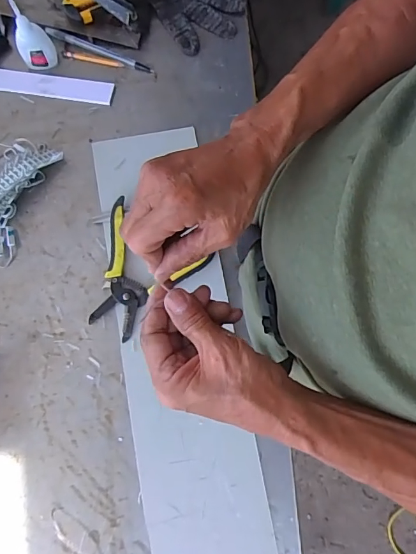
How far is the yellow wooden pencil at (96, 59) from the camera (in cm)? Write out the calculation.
Edge pixels: (62, 52), (124, 65)
True size parallel to the image plane ≈ 8.7 cm
Size in pixels = sqrt((124 - 62)^2 + (65 - 52)^2) = 63 px
Focal length ≈ 420 px
Distance = focal length * true size / size in pixels = 420 * 8.7 / 63 = 58.0 cm
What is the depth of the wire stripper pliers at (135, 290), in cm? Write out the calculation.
Edge pixels: (120, 196), (125, 342)
True size parallel to the image plane ≈ 18.0 cm
Size in pixels = sqrt((125 - 120)^2 + (342 - 196)^2) = 146 px
Distance = focal length * true size / size in pixels = 420 * 18.0 / 146 = 51.8 cm
